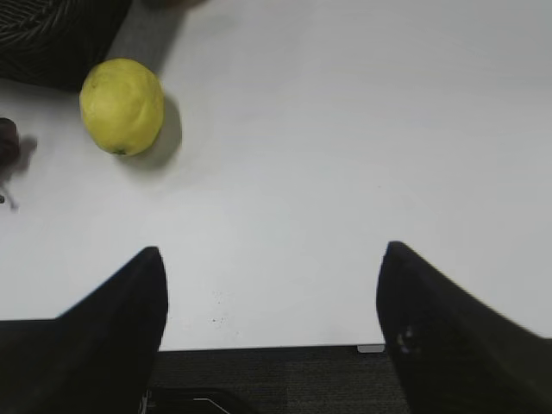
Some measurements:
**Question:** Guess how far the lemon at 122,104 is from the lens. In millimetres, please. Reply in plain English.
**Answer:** About 323 mm.

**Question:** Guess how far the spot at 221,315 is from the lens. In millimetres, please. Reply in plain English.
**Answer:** About 310 mm.

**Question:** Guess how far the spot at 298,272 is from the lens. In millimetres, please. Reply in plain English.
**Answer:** About 313 mm.

